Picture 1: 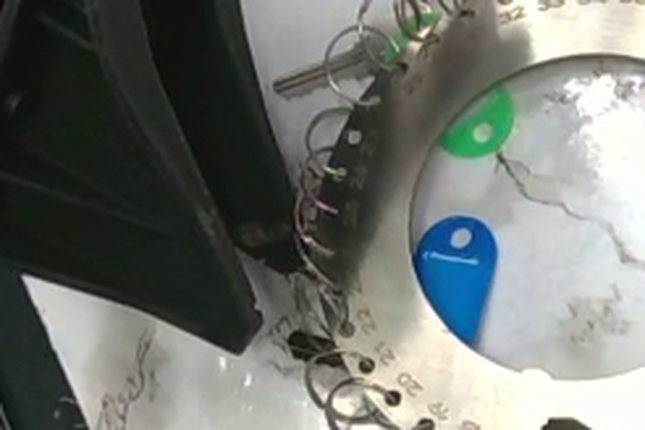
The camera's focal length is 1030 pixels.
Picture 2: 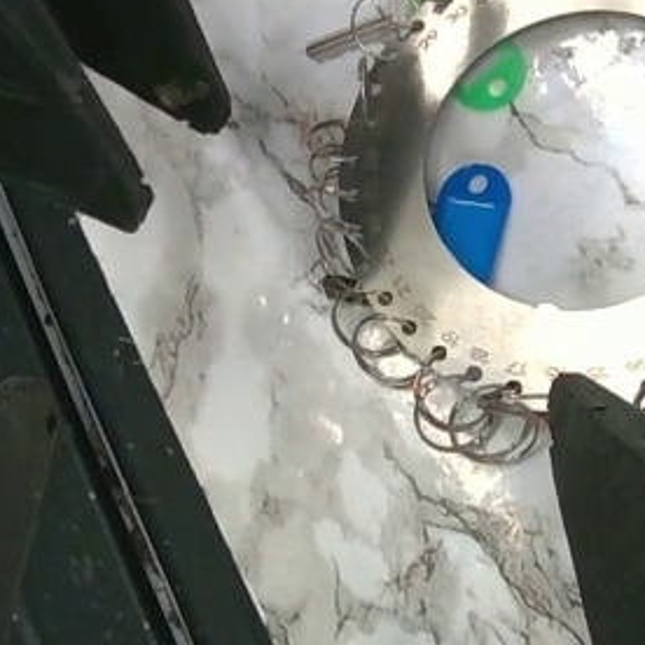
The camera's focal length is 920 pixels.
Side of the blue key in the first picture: right.
